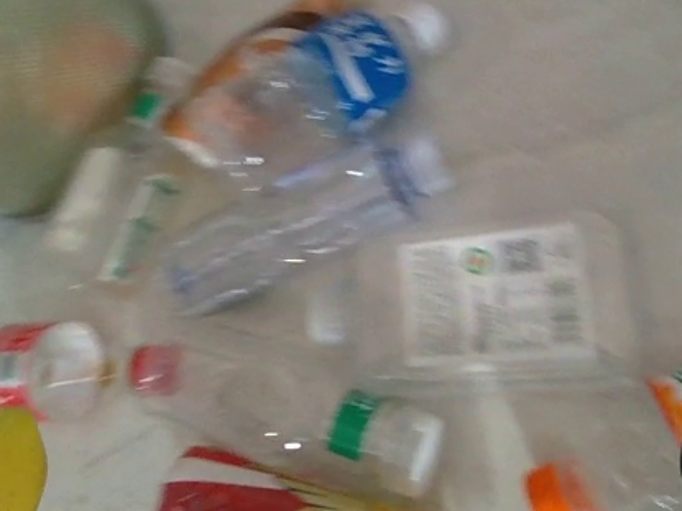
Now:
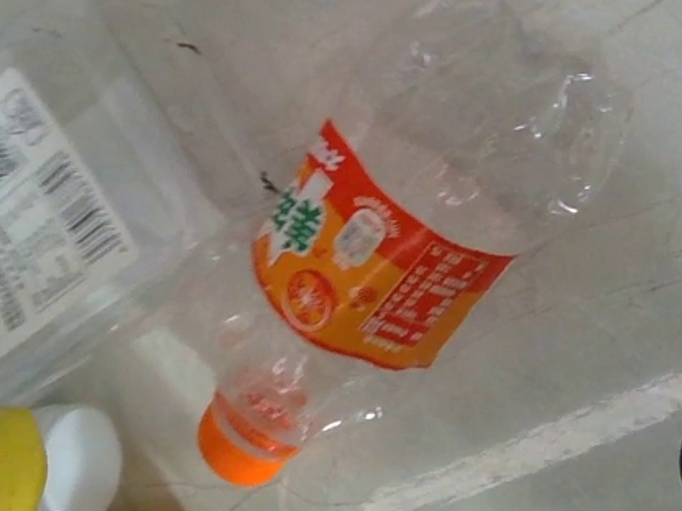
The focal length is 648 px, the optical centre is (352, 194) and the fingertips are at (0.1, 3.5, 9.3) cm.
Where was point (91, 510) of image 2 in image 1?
[423, 487]
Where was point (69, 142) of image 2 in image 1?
[584, 276]
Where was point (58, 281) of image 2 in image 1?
[526, 342]
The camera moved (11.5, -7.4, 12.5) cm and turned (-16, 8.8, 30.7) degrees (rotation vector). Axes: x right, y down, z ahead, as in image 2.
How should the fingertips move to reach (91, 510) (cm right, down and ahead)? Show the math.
Match in image 1: (423, 487)
Lens distortion: small
With the camera's turn undone = (423, 487) rotated by (16, -8.8, -30.7) degrees = (408, 249)
Parallax in x = 408 − 91 = 317 px
Pixels from centre = 408 − 352 = 56 px
Depth = (focal length × move right − pixels from centre × move ahead) ÷ parallax = (648 × 11.5 − 56 × 12.5) ÷ 317 = (7452 − 700) ÷ 317 = 6752 ÷ 317 = 21.3 cm
Right of the camera ≈ -8.7 cm
Down from the camera ≈ 10.5 cm
Offset = (right, down, depth) − fingertips = (-8.7, 10.5, 21.3) − (0.1, 3.5, 9.3) = (-8.8, 7.0, 12.0) cm
Between the fingers? no
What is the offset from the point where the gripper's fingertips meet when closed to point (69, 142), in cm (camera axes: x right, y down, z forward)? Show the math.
Match in image 1: (584, 276)
Lens distortion: small
With the camera's turn undone = (584, 276) rotated by (16, -8.8, -30.7) degrees = (447, -1)
Parallax in x = 447 − 69 = 378 px
Pixels from centre = 447 − 352 = 95 px
Depth = (focal length × move right − pixels from centre × move ahead) ÷ parallax = (648 × 11.5 − 95 × 12.5) ÷ 378 = (7452 − 1187.5) ÷ 378 = 6264.5 ÷ 378 = 16.6 cm
Right of the camera = (x − centre x) × depth ÷ focal length = (69 − 352) × 16.6 ÷ 648 = -7.2 cm
Down from the camera = (y − centre y) × depth ÷ focal length = (142 − 194) × 16.6 ÷ 648 = -1.3 cm
Offset = (right, down, depth) − fingertips = (-7.2, -1.3, 16.6) − (0.1, 3.5, 9.3) = (-7.3, -4.8, 7.3) cm
Between the fingers? no
